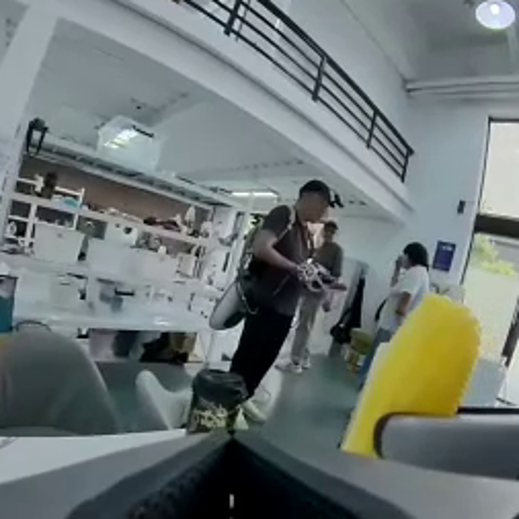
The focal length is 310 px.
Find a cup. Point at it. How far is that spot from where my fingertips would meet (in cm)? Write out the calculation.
Where the fingertips would meet: pixel (246, 420), depth: about 11.0 cm
Cup: pixel (214, 401), depth: about 43.4 cm
Forward = object depth - fingertip depth = 43.4 - 11.0 = 32.4 cm
Right of the fingertips: about -2.3 cm
Down from the fingertips: about 12.7 cm
Distance = sqrt(forward^2 + right^2 + down^2) = sqrt(32.4^2 + (-2.3)^2 + 12.7^2) = 34.9 cm
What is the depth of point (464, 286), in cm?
386.2
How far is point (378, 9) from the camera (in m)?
3.316
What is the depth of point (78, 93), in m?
3.122
